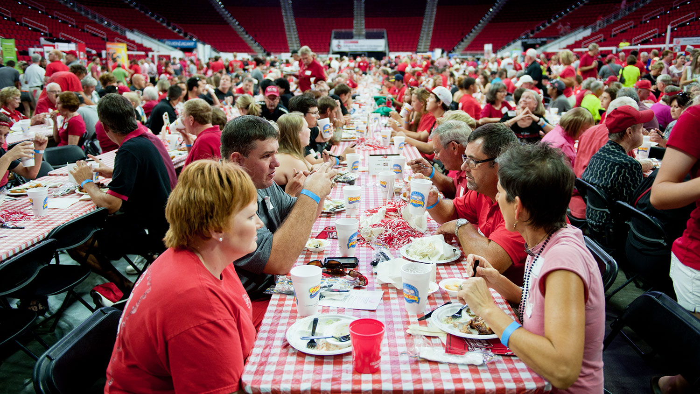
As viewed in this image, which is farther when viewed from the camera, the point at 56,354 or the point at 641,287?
the point at 641,287

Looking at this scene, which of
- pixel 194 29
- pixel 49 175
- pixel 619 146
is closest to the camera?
pixel 619 146

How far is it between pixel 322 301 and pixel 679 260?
1839 millimetres

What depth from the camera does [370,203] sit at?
319 cm

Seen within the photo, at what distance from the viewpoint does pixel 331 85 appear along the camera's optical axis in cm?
1022

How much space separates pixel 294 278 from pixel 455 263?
95 cm

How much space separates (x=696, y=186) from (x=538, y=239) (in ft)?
3.36

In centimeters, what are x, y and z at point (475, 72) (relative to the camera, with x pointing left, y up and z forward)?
(-426, 424, 1433)

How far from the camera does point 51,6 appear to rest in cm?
2383

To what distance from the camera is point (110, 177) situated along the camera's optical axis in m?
3.99

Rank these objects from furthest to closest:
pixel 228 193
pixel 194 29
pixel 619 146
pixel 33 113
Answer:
1. pixel 194 29
2. pixel 33 113
3. pixel 619 146
4. pixel 228 193

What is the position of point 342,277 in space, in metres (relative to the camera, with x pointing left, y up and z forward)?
(0.03, -0.38, 1.98)

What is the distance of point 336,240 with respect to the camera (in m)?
2.47

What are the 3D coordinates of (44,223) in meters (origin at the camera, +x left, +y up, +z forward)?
(2.16, -0.19, 2.98)

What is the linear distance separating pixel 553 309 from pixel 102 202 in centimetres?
326

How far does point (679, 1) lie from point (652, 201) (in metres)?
28.6

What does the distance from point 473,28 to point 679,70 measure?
24.6 meters

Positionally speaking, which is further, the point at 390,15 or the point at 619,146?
the point at 390,15

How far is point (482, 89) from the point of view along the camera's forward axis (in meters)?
11.5

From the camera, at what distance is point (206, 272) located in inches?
52.2

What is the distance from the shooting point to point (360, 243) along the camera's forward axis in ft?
8.02

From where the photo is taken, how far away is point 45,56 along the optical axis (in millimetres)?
15352

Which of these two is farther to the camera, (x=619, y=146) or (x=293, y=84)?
(x=293, y=84)
